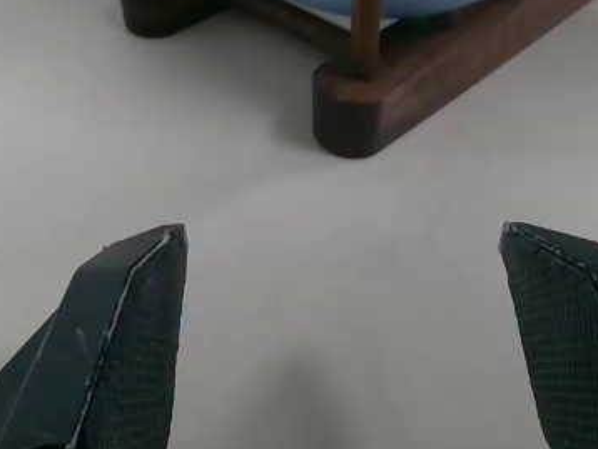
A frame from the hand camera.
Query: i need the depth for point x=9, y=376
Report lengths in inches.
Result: 2.6 in.
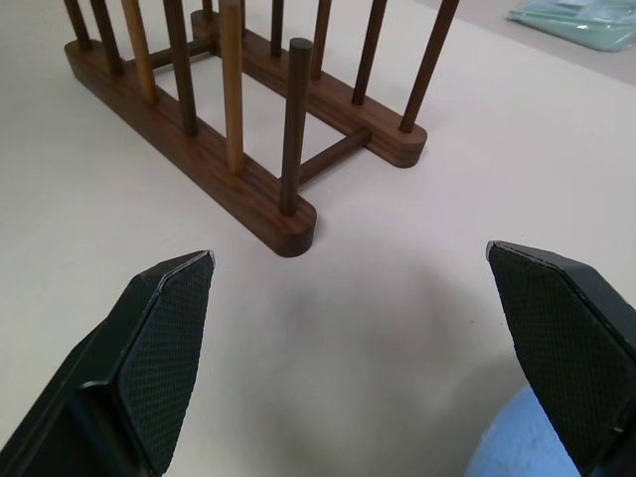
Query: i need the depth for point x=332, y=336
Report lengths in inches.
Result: 6.4 in.
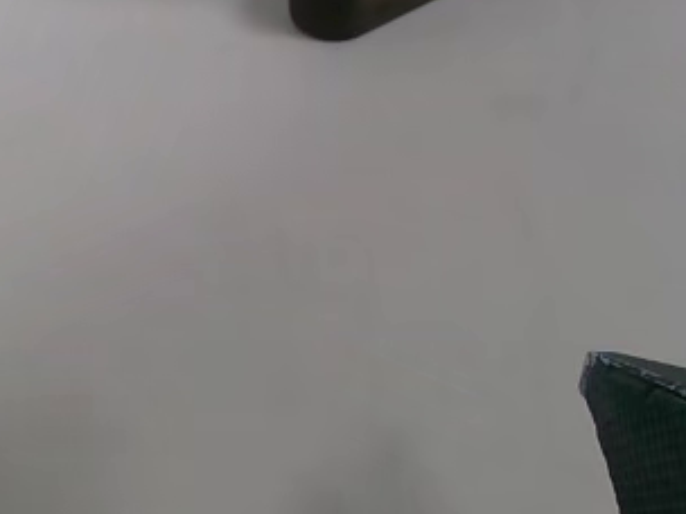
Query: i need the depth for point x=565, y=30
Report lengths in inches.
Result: 8.7 in.
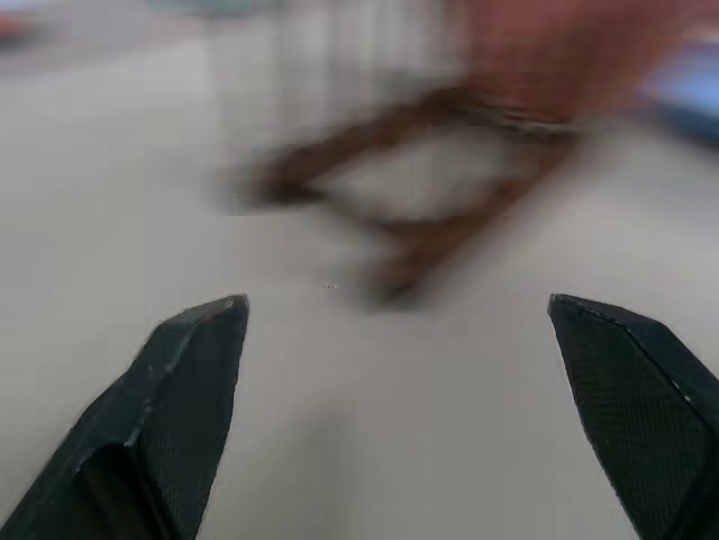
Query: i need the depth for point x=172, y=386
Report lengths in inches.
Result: 2.5 in.
